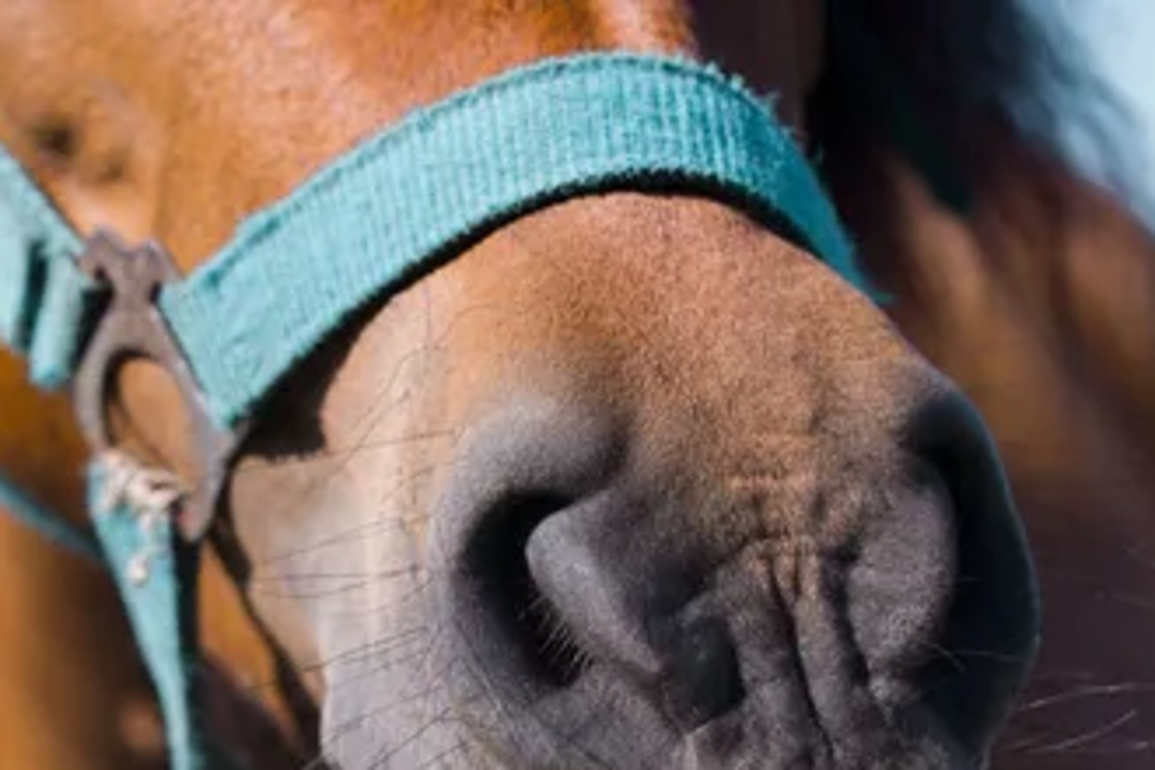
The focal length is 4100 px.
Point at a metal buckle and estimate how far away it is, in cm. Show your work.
Location: (159, 348)
Edge pixels: (99, 229), (204, 537)
Size in pixels = √((204 − 99)² + (537 − 229)²) = 325 px
Real size ≈ 6.7 cm
Depth = focal length × real size ÷ size in pixels = 4100 × 6.7 ÷ 325 = 84.5 cm
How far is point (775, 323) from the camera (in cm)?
71.7
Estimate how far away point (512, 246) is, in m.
0.744
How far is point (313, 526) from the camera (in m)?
0.797
